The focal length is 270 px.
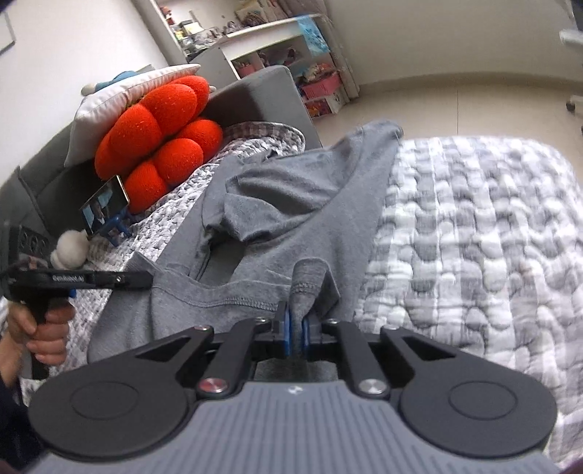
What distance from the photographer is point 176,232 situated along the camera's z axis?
1.147ft

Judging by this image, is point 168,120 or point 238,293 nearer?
point 238,293

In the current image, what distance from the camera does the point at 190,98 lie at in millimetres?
538

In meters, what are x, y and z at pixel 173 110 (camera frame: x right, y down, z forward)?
(-0.268, -0.297, 0.516)

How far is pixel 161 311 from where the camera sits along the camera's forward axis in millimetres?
205

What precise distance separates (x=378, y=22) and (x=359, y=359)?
2053 millimetres

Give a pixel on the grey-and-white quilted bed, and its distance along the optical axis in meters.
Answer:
(473, 237), 0.161 meters

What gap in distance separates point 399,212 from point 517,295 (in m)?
0.12

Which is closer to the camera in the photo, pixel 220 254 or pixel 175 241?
pixel 220 254

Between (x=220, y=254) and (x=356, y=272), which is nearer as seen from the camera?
(x=356, y=272)

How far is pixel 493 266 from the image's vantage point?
138 millimetres

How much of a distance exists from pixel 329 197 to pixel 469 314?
164 mm

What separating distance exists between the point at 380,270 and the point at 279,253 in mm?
81

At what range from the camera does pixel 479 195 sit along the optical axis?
0.18 meters

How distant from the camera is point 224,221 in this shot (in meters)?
0.25

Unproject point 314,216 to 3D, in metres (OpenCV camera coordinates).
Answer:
(0.019, -0.023, 0.241)

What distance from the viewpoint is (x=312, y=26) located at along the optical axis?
129.3 centimetres

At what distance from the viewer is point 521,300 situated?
0.372 ft
